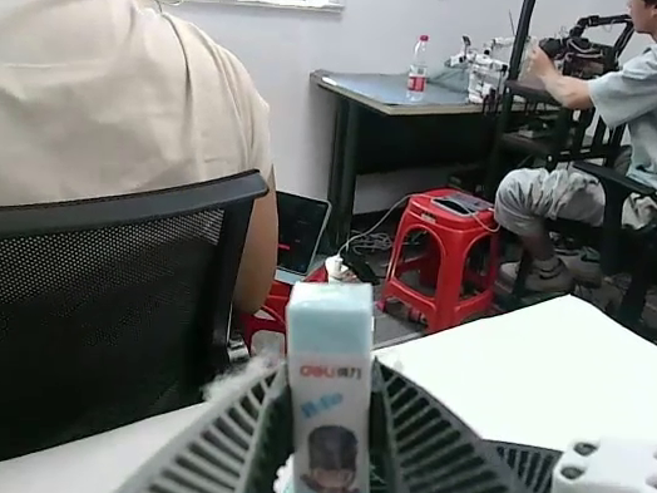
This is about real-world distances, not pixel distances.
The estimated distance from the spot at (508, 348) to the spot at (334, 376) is 0.53 m.
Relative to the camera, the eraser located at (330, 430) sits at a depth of 0.12 m.
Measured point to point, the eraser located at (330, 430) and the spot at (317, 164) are 2.48 m apart.
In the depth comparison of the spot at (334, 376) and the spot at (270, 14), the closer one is the spot at (334, 376).
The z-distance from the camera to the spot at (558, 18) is 2.62 m.
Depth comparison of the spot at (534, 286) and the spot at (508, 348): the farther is the spot at (534, 286).
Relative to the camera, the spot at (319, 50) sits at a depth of 2.38 m.
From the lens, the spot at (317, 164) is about 2.56 m away.
